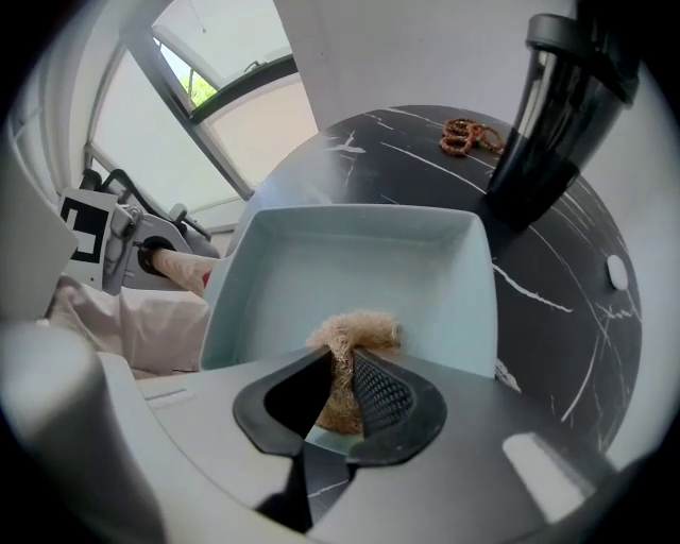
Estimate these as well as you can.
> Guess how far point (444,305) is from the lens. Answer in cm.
10.7 cm
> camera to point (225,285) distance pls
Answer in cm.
12.0 cm
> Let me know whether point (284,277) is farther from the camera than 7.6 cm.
yes
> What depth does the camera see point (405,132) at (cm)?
22.5 cm
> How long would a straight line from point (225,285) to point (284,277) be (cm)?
5.3 cm
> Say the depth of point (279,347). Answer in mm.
122 mm
